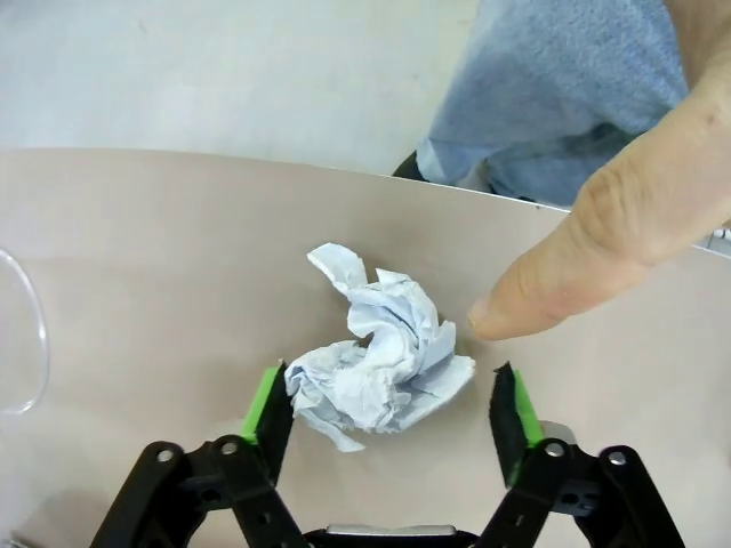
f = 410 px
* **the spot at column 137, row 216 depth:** 15.1 centimeters.
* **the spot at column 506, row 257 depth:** 16.1 centimeters.
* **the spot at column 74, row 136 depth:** 95.1 centimeters.
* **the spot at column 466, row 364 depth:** 14.8 centimeters.
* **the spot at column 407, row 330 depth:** 14.4 centimeters.
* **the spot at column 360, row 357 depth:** 14.5 centimeters.
